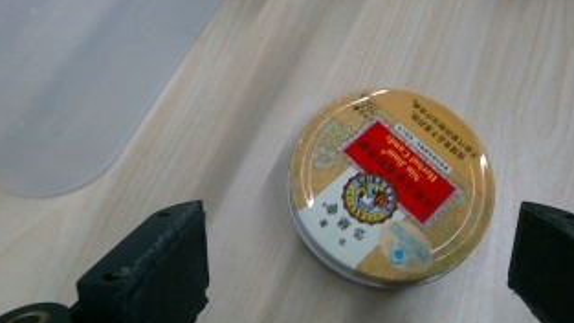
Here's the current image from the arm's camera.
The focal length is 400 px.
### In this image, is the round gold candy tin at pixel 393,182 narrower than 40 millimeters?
No.

